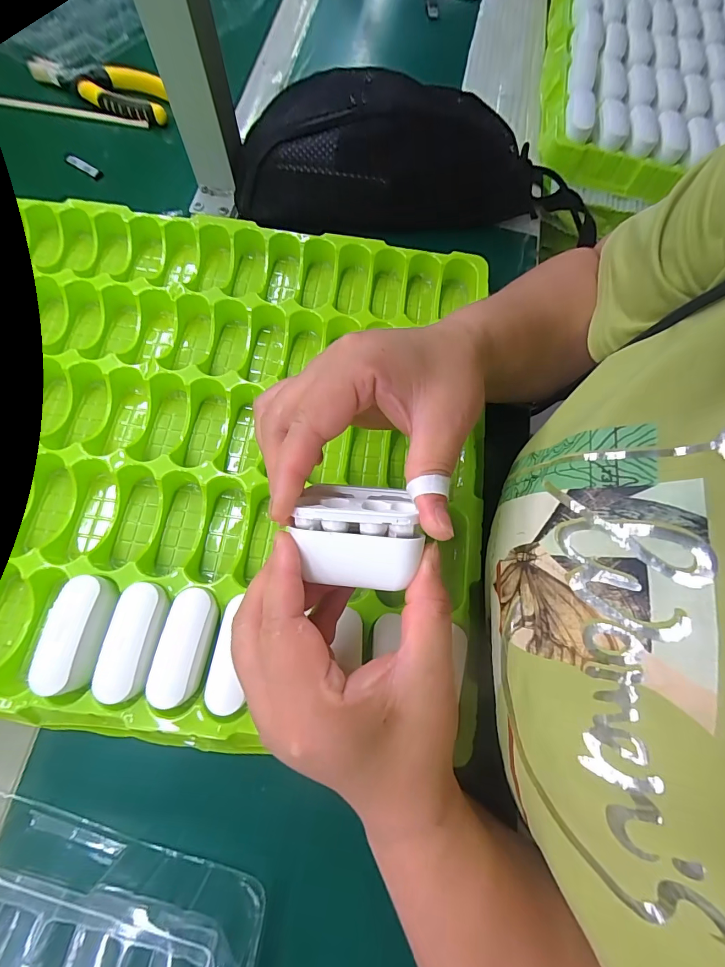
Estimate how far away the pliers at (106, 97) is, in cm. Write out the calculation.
Opposite edges: (27, 62), (168, 105)
Actual size across the view ≈ 16.0 cm
Size in the image = √((168 - 27)² + (105 - 62)²) = 147 px
Focal length ≈ 400 px
Distance = focal length · actual size / size in the image = 400 · 16.0 / 147 = 43.5 cm
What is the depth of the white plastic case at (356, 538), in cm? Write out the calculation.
Opposite edges: (291, 536), (425, 537)
Actual size across the view ≈ 6.4 cm
Size in the image = √((425 - 291)² + (537 - 536)²) = 134 px
Distance = focal length · actual size / size in the image = 400 · 6.4 / 134 = 19.1 cm
